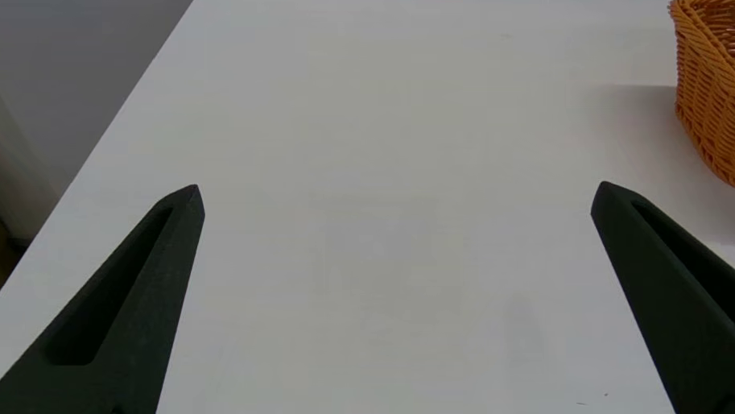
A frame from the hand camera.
**Which object lies further away from the lens, the surface at <420, 57> or the surface at <670, 208>?**
the surface at <420, 57>

**depth from camera for the surface at <343, 258>**
14.0 in

**Tell me the distance from the viewpoint to the surface at <470, 112>.**
19.0 in

**Nearer to camera: the surface at <581, 100>, or the surface at <376, 18>?**
the surface at <581, 100>

**Depth of the surface at <512, 255> from the viewer?**
14.2 in

**Judging from the image, how far is the surface at <670, 208> from the surface at <581, 100>?**
5.9 in

